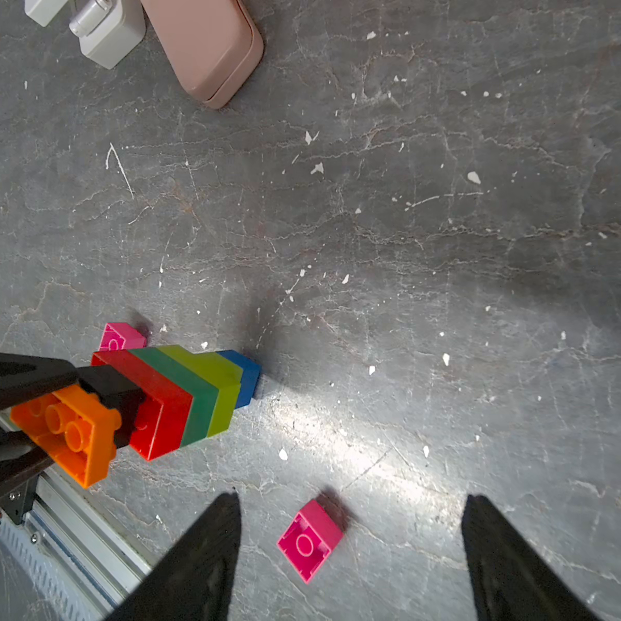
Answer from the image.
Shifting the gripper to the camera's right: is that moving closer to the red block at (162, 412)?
No
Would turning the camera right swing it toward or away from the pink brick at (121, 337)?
Away from
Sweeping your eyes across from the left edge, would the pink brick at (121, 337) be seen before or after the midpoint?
Before
